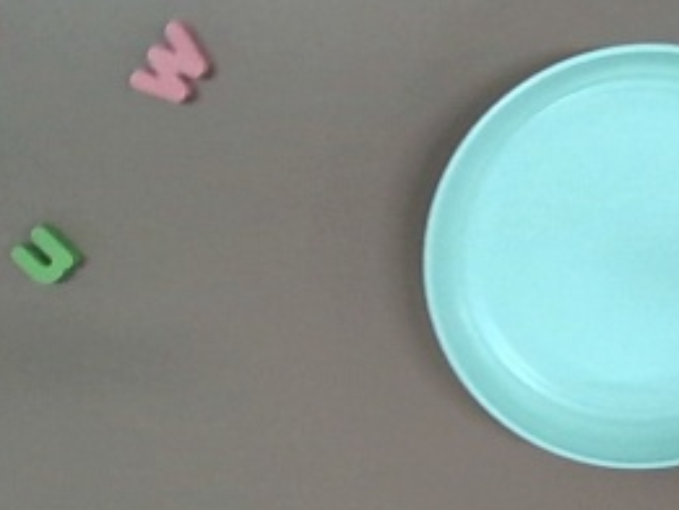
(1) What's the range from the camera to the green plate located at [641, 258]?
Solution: 45.6cm.
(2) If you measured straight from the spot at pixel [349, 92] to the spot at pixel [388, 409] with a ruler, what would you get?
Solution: approx 15.6cm
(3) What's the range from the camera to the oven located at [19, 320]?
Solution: I can't tell, because I don't see any oven.
